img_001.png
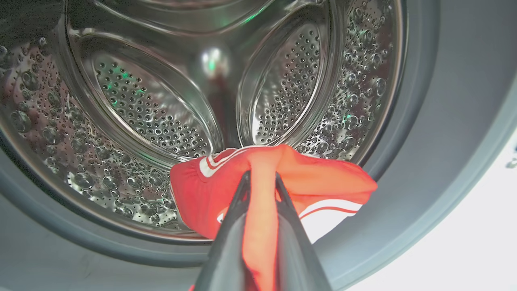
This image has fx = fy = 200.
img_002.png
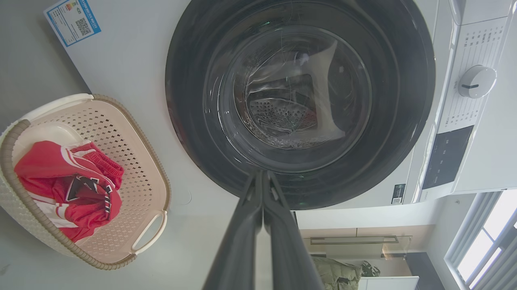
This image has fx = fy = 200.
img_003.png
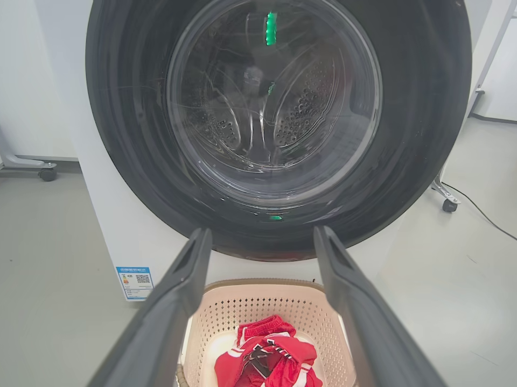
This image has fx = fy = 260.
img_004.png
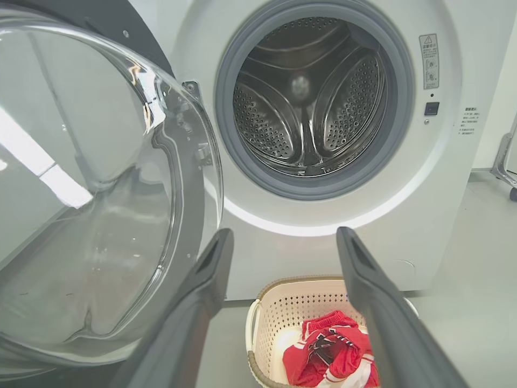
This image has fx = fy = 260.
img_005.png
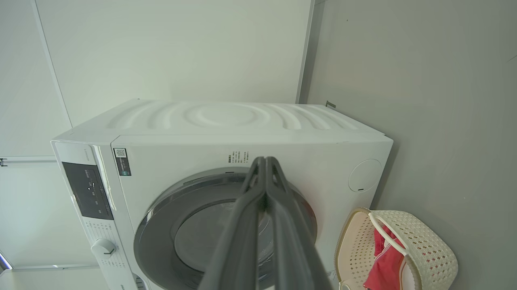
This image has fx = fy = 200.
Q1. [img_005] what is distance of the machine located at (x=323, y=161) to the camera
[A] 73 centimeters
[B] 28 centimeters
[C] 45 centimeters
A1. [C] 45 centimeters

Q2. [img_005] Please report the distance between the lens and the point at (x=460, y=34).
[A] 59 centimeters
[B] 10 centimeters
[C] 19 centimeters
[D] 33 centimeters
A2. [D] 33 centimeters

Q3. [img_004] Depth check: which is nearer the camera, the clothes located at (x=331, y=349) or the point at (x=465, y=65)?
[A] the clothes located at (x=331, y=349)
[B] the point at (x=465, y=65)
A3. [B] the point at (x=465, y=65)

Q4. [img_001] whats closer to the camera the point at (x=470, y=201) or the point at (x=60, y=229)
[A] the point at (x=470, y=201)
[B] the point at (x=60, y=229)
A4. [B] the point at (x=60, y=229)

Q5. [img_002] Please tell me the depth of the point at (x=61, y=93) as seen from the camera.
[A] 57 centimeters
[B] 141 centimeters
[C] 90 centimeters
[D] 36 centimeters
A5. [D] 36 centimeters

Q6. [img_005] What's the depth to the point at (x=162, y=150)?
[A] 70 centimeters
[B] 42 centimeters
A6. [B] 42 centimeters

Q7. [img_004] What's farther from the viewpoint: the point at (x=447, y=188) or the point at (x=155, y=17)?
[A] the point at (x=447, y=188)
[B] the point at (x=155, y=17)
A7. [A] the point at (x=447, y=188)

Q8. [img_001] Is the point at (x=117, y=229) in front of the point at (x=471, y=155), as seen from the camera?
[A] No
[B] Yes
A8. [A] No

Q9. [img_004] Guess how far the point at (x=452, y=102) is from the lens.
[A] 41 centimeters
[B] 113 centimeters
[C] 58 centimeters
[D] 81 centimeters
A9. [A] 41 centimeters

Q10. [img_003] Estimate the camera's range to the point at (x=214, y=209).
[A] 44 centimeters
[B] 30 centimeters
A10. [A] 44 centimeters

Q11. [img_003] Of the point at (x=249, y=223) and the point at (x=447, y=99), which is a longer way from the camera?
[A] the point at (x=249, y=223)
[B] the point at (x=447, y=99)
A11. [A] the point at (x=249, y=223)

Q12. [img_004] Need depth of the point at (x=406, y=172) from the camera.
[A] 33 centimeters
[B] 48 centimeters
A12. [B] 48 centimeters

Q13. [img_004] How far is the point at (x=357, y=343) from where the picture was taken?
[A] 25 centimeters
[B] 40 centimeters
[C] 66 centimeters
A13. [B] 40 centimeters

